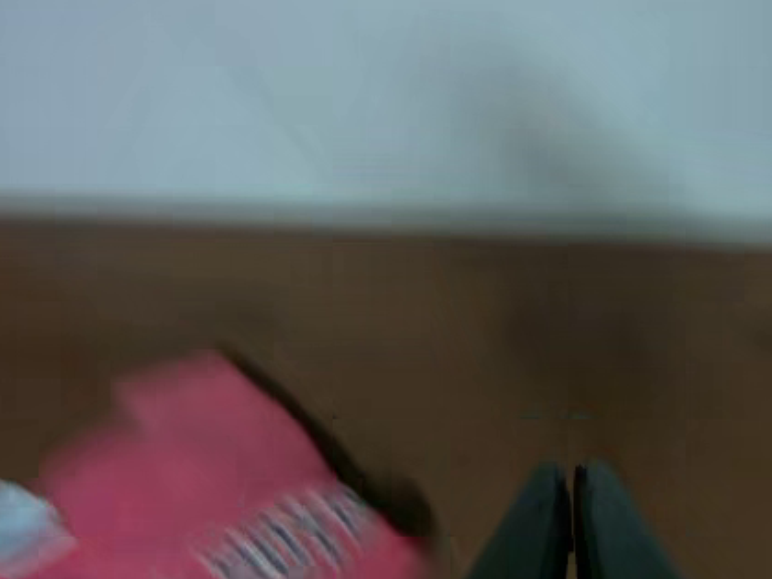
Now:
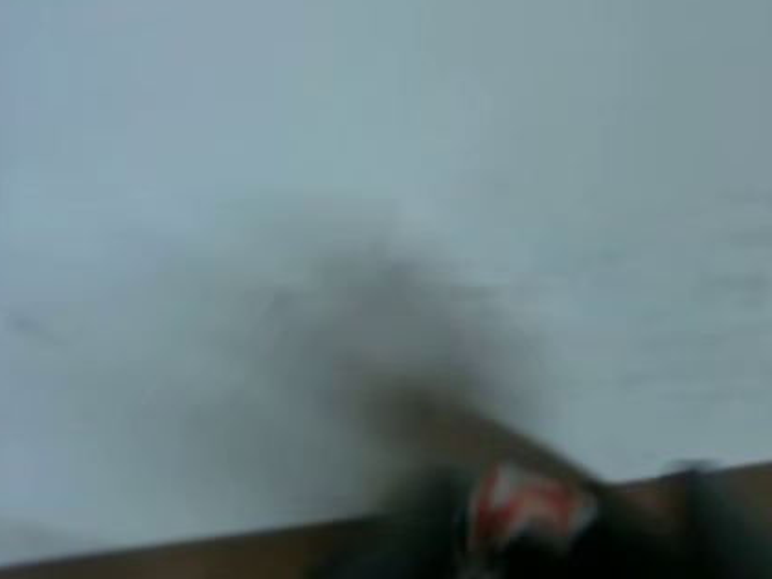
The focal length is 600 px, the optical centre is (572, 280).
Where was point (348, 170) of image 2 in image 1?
[656, 68]
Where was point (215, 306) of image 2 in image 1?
[588, 127]
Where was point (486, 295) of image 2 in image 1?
[710, 130]
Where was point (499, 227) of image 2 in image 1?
[721, 96]
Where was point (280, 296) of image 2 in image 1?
[615, 125]
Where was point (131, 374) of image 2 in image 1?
[547, 156]
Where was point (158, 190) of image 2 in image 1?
[579, 76]
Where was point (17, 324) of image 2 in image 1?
[514, 130]
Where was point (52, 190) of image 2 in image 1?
[542, 76]
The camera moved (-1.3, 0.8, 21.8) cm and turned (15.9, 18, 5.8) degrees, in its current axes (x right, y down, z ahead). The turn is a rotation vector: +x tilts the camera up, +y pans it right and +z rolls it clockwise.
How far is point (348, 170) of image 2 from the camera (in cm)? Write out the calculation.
Same point in image 1: (656, 68)
Lens distortion: small
Without the rotation = (656, 68) rotated by (-15.9, -18, -5.8) degrees = (453, 245)
Shift in x = 453 − 348 = 105 px
Pixels from centre = 453 − 572 = -119 px
Depth = (focal length × move right − pixels from centre × move ahead) / shift = (600 × (-1.3) − (-119) × 21.8) / 105 = (-780 − (-2594.2)) / 105 = 1814.2 / 105 = 17.3 cm
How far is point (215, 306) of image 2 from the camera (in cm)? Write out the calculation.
Same point in image 1: (588, 127)
Lens distortion: small
Without the rotation = (588, 127) rotated by (-15.9, -18, -5.8) degrees = (389, 304)
Shift in x = 389 − 215 = 174 px
Pixels from centre = 389 − 572 = -183 px
Depth = (focal length × move right − pixels from centre × move ahead) / shift = (600 × (-1.3) − (-183) × 21.8) / 174 = (-780 − (-3989.4)) / 174 = 3209.4 / 174 = 18.4 cm
